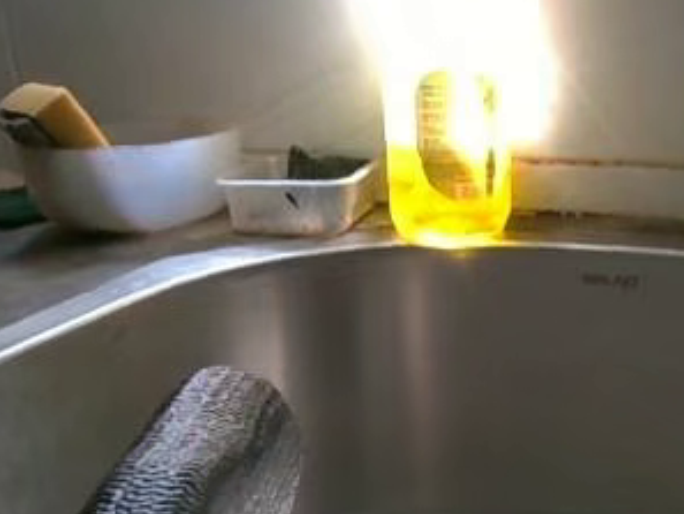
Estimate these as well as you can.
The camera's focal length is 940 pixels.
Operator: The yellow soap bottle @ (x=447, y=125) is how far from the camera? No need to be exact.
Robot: Roughly 485 millimeters from the viewpoint.
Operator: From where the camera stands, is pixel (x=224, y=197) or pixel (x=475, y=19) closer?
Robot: Pixel (x=475, y=19), I think.
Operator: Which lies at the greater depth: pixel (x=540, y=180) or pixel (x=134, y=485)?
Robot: Pixel (x=540, y=180) is the more distant one.
